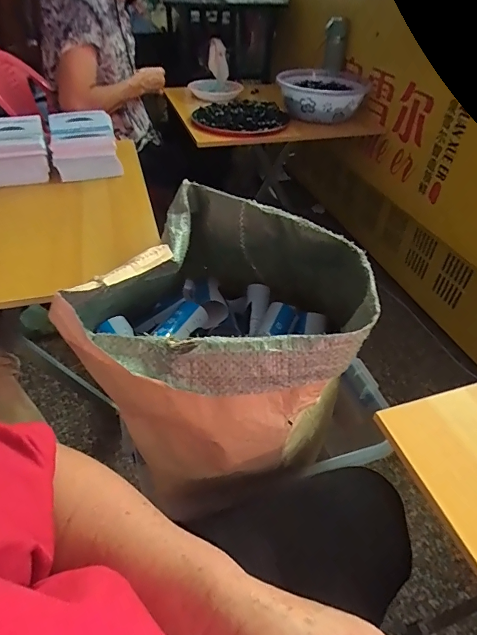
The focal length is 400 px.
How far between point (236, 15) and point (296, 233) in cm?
250.4

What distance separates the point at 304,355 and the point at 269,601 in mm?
189

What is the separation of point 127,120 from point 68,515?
4.105 feet

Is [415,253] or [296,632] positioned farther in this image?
[415,253]

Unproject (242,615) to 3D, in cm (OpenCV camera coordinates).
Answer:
(0.2, 14.6, 19.6)

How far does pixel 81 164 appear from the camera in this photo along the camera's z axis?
0.824 m

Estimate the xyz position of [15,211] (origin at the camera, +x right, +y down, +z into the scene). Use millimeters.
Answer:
(-409, -195, 734)

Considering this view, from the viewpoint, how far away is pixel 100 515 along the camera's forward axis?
24.4cm

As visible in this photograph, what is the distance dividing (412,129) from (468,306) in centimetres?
55.0

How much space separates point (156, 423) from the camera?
0.524m

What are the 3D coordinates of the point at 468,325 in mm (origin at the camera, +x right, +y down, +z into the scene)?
(686, 25, 1193)

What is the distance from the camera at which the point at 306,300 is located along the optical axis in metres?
0.576

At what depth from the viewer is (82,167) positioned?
0.836 m

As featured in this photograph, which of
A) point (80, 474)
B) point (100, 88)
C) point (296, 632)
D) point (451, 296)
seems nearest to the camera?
point (296, 632)

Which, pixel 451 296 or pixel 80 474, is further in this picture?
pixel 451 296

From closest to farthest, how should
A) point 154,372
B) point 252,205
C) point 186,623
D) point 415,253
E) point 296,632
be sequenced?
1. point 296,632
2. point 186,623
3. point 154,372
4. point 252,205
5. point 415,253

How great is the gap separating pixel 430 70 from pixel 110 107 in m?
0.905

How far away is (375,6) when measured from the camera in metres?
1.268

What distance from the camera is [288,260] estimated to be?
52.7 cm

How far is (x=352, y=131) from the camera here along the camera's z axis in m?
1.389

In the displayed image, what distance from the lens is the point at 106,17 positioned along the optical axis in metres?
1.074

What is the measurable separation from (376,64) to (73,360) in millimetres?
1356
